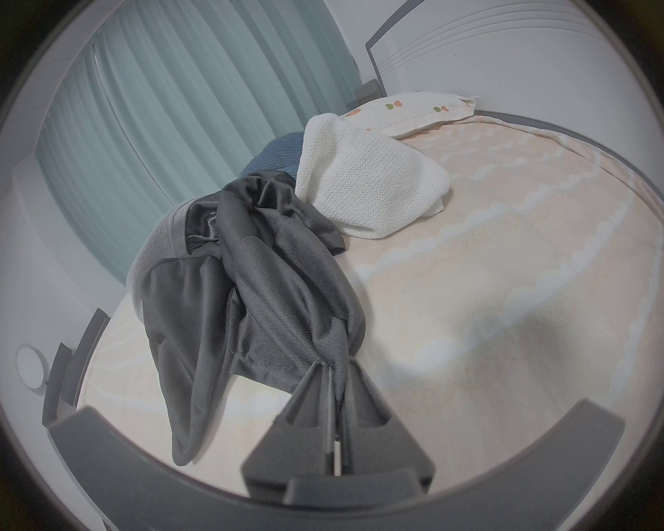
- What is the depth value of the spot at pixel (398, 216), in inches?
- 5.7 inches
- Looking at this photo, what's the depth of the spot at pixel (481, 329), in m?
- 0.075 metres
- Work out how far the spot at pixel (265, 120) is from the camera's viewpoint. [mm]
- 958 millimetres
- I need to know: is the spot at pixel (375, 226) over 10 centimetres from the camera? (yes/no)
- yes
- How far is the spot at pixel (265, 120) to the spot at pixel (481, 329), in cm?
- 144.1 centimetres
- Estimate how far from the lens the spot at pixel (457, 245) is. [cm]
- 11.7 centimetres
